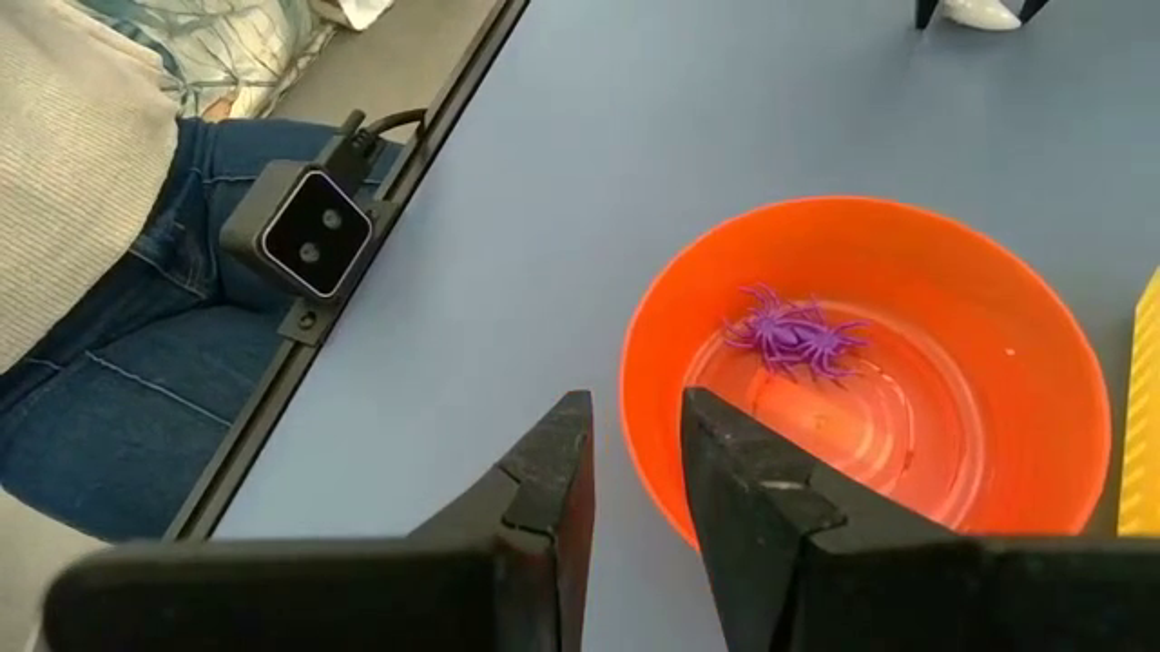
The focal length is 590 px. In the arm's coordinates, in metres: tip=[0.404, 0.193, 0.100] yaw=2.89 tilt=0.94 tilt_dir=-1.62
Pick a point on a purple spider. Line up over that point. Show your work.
Purple spider: at (794, 334)
Going straight down, the gripper lands at: (669, 501)
Gap right in the image ≈ 0.044 m
Gap up in the image ≈ 0.062 m
Image right, in the arm's axes = (cos(yaw), sin(yaw)) = (cos(2.89), sin(2.89)) = (-0.969, 0.249)
Image up, in the arm's axes = (-sin(yaw), cos(yaw)) = (-0.249, -0.969)
Move = gap right · image right + gap up · image up = 0.044 · (-0.969, 0.249) + 0.062 · (-0.249, -0.969) = (-0.058, -0.049) m
New position = tip + move = (0.404, 0.193) + (-0.058, -0.049) = (0.346, 0.144) m
Distance to move = √((-0.058)² + (-0.049)²) = 0.076 m
Lined up before the move (within 0.02 m)? 0.076 ≥ 0.02, so no
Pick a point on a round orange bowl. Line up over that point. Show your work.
Round orange bowl: at (1015, 345)
Going straight down, the gripper lands at: (669, 501)
Gap right in the image ≈ 0.097 m
Gap up in the image ≈ 0.038 m
Image right, in the arm's axes = (cos(yaw), sin(yaw)) = (cos(2.89), sin(2.89)) = (-0.969, 0.249)
Image up, in the arm's axes = (-sin(yaw), cos(yaw)) = (-0.249, -0.969)
Move = gap right · image right + gap up · image up = 0.097 · (-0.969, 0.249) + 0.038 · (-0.249, -0.969) = (-0.103, -0.013) m
New position = tip + move = (0.404, 0.193) + (-0.103, -0.013) = (0.301, 0.180) m
Distance to move = √((-0.103)² + (-0.013)²) = 0.104 m
Lined up before the move (within 0.02 m)? 0.104 ≥ 0.02, so no
